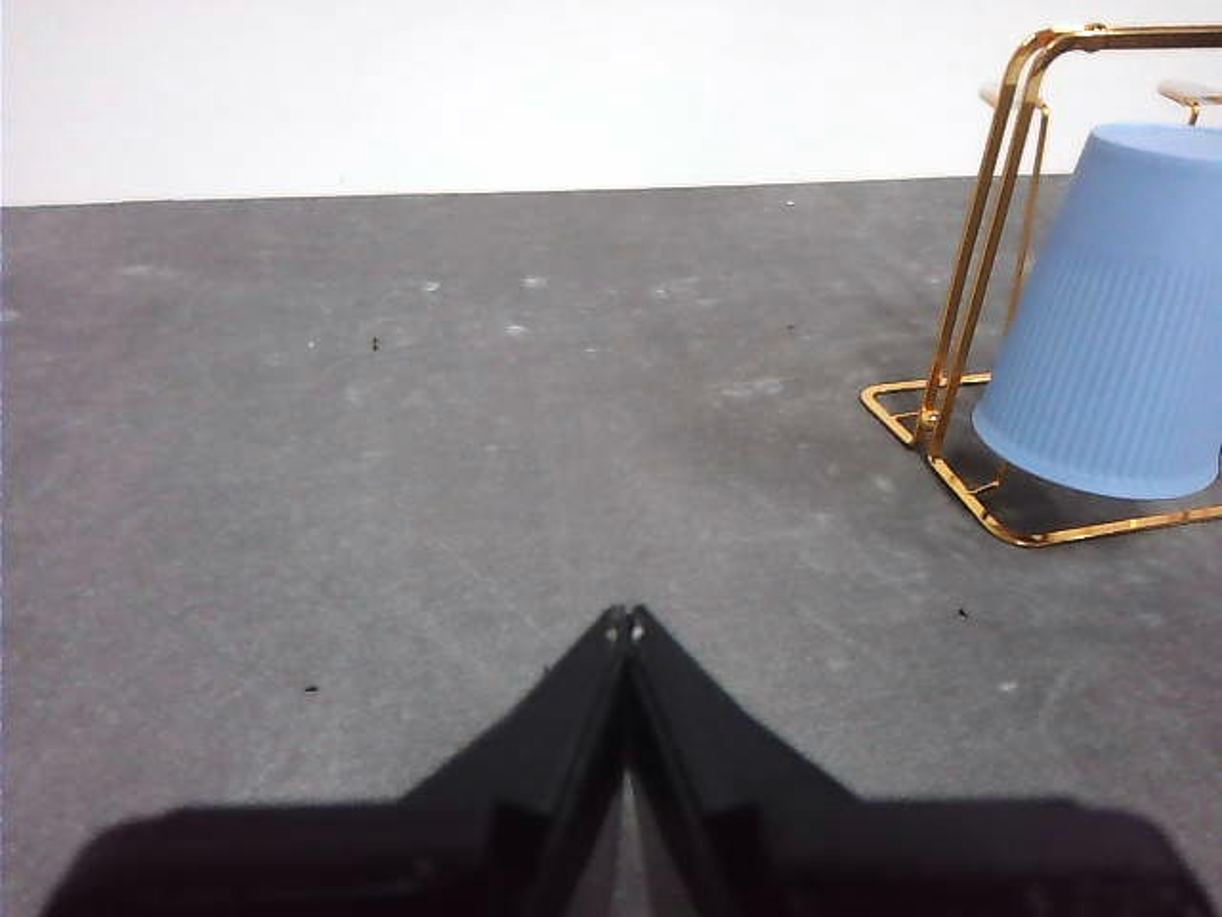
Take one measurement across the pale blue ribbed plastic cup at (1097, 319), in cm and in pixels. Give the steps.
Physical size ≈ 12.1 cm
Edge pixels: (1097, 128), (1097, 491)
Size in pixels = 491 − 128 = 363 px
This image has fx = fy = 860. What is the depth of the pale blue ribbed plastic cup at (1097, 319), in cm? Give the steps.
Distance = focal length × physical size ÷ size in pixels = 860 × 12.1 ÷ 363 = 28.7 cm
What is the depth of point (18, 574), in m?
0.322
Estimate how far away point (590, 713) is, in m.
0.095
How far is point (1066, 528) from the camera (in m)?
0.354
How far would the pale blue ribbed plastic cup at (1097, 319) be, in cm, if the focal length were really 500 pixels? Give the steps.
Distance = focal length × physical size ÷ size in pixels = 500 × 12.1 ÷ 363 = 16.7 cm
